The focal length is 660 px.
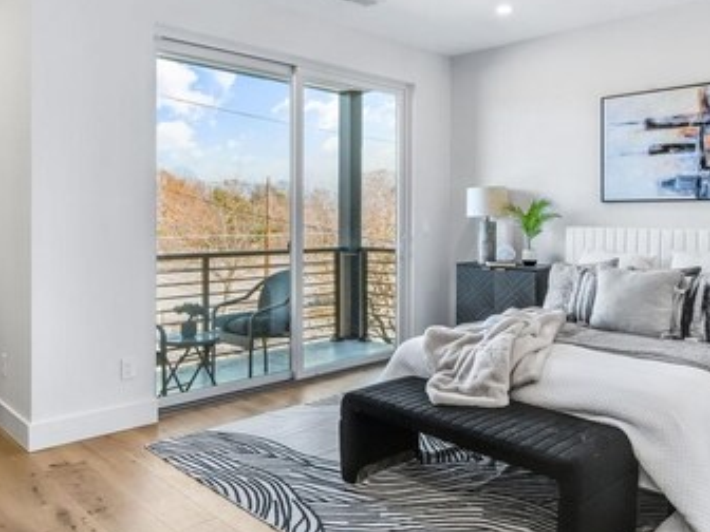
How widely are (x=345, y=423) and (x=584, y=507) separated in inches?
44.7

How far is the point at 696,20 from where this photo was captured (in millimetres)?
4177

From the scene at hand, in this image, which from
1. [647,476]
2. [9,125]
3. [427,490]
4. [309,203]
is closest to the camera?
[647,476]

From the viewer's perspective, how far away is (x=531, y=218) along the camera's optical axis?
4.95 m

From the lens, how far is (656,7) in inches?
169

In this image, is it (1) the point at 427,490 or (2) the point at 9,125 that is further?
(2) the point at 9,125

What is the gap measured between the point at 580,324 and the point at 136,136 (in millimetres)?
2753

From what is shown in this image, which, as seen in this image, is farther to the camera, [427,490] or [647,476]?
[427,490]

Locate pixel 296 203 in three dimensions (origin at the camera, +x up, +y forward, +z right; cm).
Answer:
(46, 468, -42)

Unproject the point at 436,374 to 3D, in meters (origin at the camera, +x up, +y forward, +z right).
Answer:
(-0.47, 2.98, 0.36)

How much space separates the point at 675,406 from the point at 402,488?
120cm

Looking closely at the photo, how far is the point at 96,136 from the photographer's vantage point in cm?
355

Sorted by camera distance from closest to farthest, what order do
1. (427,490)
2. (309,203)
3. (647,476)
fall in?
1. (647,476)
2. (427,490)
3. (309,203)

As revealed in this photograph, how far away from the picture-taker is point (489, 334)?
3075mm

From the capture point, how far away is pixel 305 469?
126 inches

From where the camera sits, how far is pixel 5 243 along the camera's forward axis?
3683mm

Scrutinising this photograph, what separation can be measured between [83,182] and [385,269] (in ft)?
8.61

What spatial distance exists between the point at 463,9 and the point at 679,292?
2.29m

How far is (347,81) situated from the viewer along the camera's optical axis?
4.91 meters

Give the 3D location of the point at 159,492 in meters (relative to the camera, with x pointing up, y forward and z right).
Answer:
(-0.98, 2.98, -0.86)

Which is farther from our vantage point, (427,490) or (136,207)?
(136,207)

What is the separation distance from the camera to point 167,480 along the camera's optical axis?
10.2 ft

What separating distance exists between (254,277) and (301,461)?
1575mm
